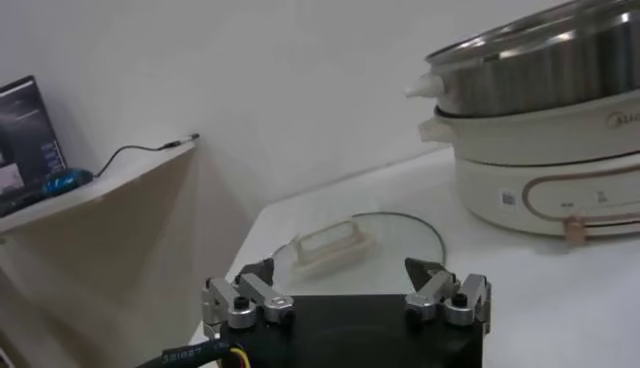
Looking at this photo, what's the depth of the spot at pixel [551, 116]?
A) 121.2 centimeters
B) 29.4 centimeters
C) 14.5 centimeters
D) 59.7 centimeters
B
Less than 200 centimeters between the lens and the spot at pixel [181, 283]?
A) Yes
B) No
A
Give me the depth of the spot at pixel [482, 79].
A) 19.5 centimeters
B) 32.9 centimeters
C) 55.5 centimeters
B
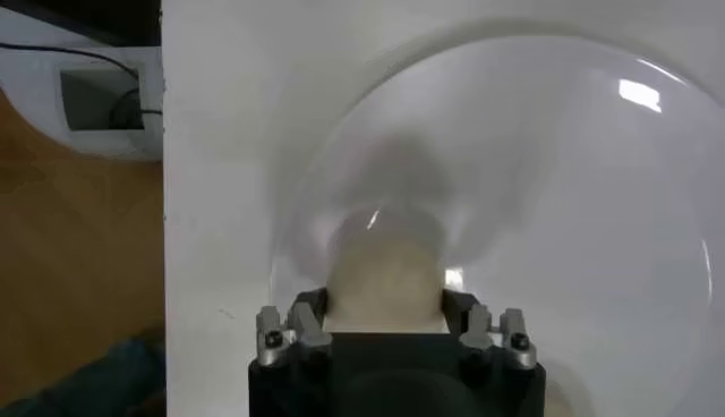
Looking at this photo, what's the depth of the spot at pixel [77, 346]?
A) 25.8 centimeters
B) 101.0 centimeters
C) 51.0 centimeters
B
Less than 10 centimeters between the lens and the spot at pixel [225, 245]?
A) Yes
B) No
B
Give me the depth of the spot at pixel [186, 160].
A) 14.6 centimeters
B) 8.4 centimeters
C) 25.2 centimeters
C
